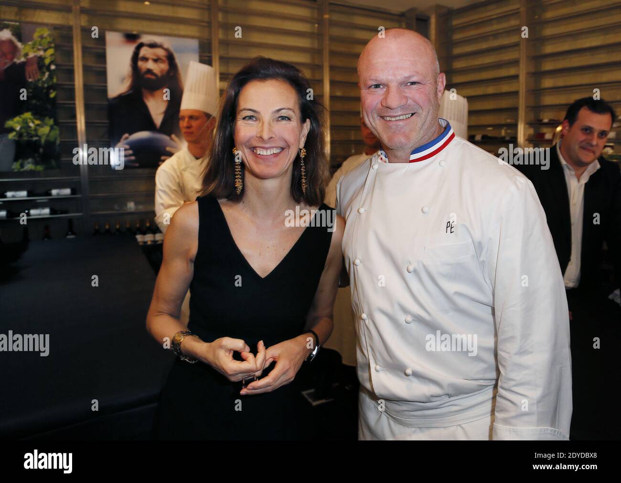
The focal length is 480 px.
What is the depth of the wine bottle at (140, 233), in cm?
488.7
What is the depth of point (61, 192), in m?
4.99
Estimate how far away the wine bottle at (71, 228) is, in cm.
514.5
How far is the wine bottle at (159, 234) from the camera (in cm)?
508.4
